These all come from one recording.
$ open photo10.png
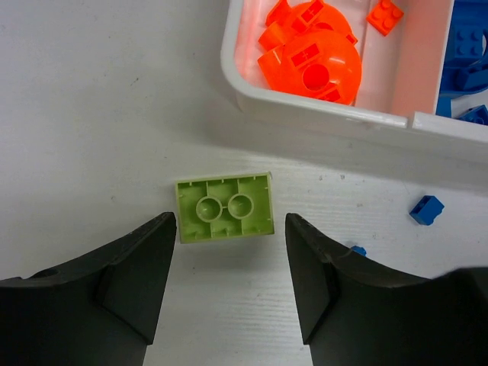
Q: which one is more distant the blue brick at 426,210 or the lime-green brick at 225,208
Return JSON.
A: {"value": "blue brick"}
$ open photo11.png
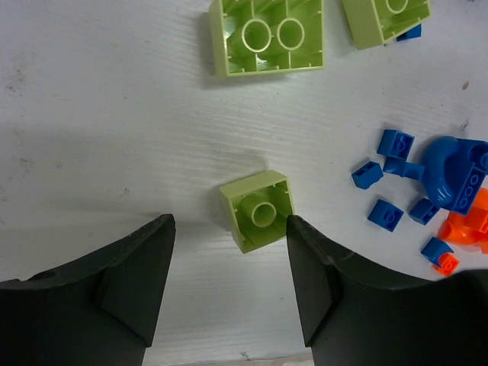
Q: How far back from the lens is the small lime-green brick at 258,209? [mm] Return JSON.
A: {"value_mm": 151}
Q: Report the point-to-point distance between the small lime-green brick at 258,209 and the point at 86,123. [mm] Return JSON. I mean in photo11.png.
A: {"value_mm": 90}
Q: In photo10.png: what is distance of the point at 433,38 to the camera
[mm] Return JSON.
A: {"value_mm": 144}
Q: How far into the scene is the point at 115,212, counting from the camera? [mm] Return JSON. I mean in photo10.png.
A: {"value_mm": 166}
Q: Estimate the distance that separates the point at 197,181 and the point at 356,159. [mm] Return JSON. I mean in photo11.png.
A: {"value_mm": 97}
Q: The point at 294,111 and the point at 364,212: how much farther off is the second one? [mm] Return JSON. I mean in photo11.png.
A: {"value_mm": 33}
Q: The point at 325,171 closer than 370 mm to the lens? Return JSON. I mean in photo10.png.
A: {"value": true}
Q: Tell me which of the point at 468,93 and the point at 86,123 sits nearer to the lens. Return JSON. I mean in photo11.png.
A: {"value": "point at 86,123"}
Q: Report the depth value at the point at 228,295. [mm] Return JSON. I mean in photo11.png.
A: {"value_mm": 180}
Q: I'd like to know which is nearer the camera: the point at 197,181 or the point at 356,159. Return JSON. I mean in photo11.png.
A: {"value": "point at 197,181"}
